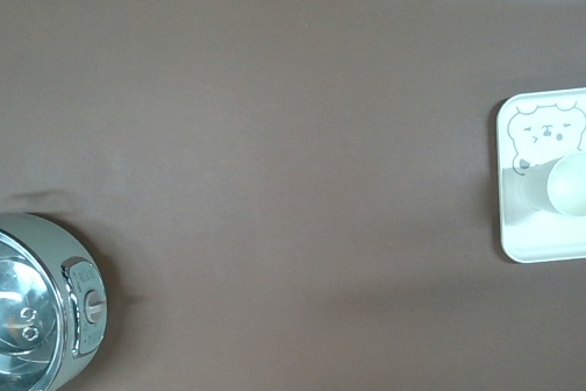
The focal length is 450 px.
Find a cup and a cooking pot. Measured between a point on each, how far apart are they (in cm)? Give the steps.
Cup: at (571, 185), depth ≈ 52.1 cm
Cooking pot: at (0, 313), depth ≈ 53.5 cm
Offset in the image plane ≈ 69.0 cm
Depth offset = 53.5 - 52.1 = 1.4 cm
Total distance = √(offset in the image plane² + depth offset²) = √(69.0² + 1.4²) = 69.0 cm
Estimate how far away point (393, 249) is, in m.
0.618
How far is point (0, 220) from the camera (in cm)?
52.1
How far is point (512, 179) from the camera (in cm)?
59.9
